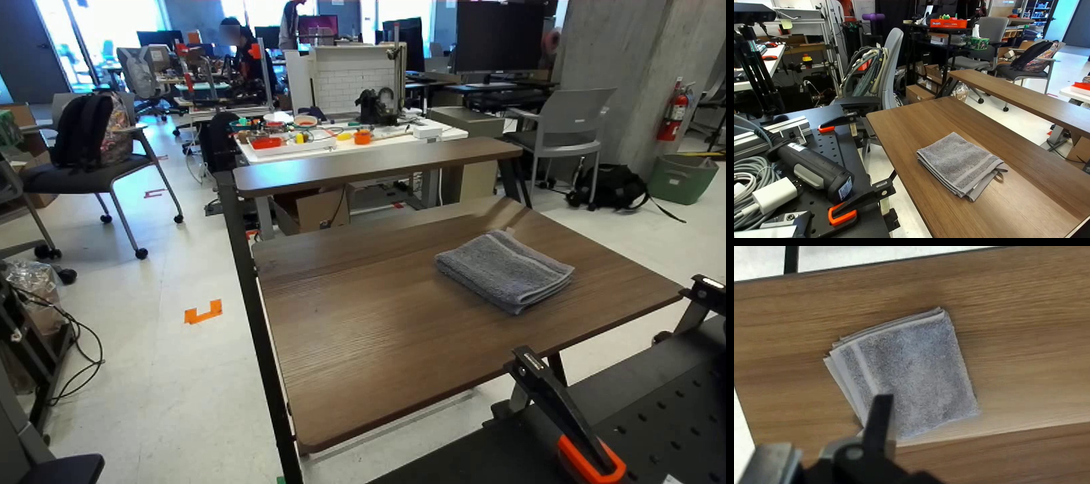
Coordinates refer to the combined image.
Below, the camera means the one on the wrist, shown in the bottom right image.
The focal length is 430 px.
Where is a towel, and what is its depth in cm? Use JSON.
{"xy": [917, 372], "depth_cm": 58.5}
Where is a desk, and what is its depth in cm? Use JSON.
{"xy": [1063, 319], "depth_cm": 59.4}
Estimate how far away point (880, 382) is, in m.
0.595
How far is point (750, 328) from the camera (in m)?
0.576
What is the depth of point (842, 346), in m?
0.581
